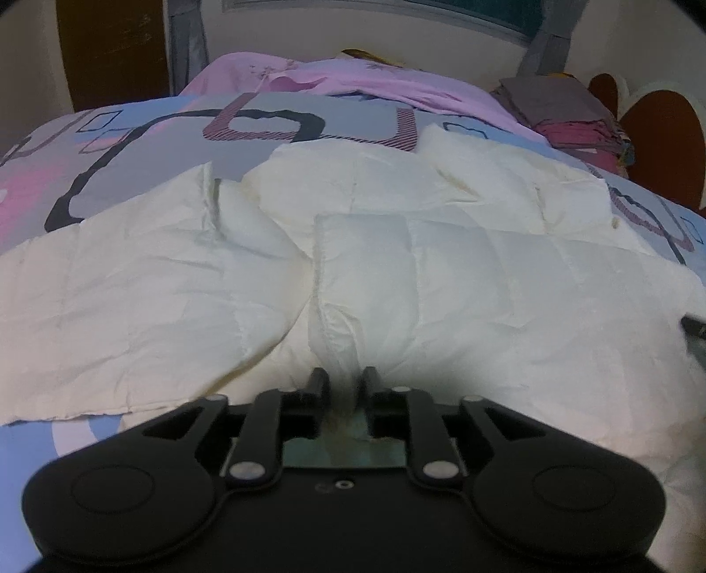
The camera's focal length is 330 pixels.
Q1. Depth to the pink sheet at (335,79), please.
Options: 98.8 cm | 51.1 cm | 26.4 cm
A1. 51.1 cm

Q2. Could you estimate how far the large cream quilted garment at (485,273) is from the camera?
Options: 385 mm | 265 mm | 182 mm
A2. 182 mm

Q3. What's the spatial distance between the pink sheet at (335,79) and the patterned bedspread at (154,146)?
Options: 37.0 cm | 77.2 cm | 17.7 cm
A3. 37.0 cm

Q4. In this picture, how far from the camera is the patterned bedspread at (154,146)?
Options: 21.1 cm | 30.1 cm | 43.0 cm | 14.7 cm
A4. 30.1 cm

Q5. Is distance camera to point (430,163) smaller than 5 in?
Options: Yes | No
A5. No

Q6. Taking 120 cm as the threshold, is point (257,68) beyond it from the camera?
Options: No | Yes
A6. No

